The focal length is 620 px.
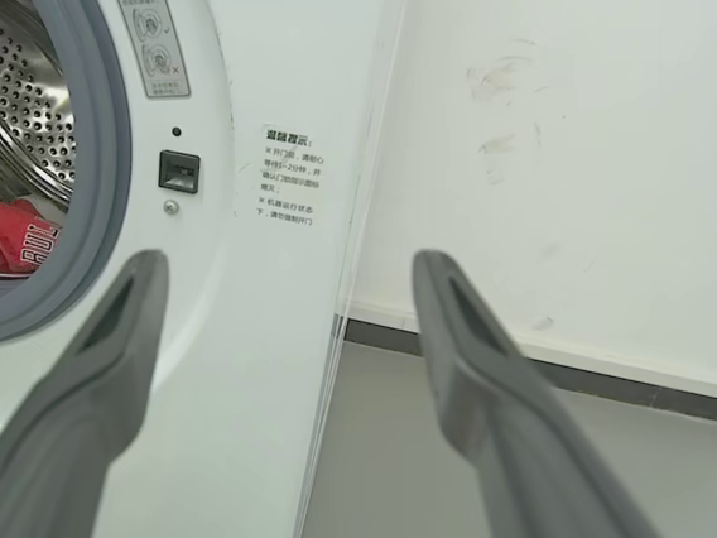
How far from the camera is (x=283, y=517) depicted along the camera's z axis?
0.419 m

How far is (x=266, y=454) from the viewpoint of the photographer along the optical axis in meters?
0.394

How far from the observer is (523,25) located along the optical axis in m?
0.835

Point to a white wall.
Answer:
(675,76)

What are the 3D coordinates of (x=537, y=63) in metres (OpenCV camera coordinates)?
(0.238, -0.277, 0.854)

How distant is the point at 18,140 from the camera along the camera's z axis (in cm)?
76.4

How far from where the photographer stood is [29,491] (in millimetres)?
65

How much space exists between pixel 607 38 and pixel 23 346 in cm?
78.4

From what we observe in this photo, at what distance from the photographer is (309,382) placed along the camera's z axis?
1.193 ft

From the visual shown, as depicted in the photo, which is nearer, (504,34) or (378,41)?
(378,41)

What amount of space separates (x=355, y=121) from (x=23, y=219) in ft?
1.087

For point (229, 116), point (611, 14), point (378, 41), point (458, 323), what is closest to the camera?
point (458, 323)

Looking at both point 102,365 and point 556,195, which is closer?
point 102,365

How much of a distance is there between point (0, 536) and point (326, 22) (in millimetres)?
254

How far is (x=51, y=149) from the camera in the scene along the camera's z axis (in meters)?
0.760

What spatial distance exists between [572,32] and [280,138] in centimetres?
66.8

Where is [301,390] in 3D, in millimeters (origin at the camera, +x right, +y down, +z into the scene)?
(-35, 71, 368)

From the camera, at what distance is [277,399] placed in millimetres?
372
